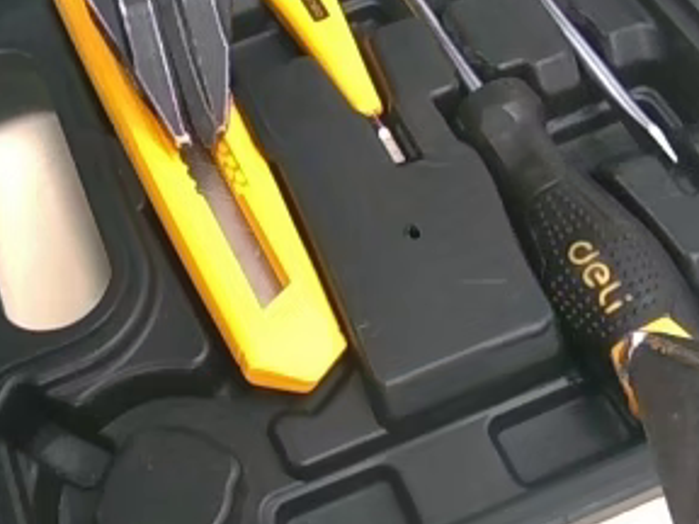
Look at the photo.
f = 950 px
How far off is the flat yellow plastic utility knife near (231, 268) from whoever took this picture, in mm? About 204 mm from the camera.
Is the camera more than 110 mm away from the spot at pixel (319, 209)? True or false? True.
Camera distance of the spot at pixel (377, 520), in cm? 19 cm, roughly.
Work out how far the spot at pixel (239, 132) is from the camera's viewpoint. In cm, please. The spot at pixel (239, 132) sits about 22 cm away.
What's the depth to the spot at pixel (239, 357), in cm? I'd estimate 20 cm.
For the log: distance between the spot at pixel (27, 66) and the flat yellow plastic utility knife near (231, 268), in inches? Approximately 3 in.
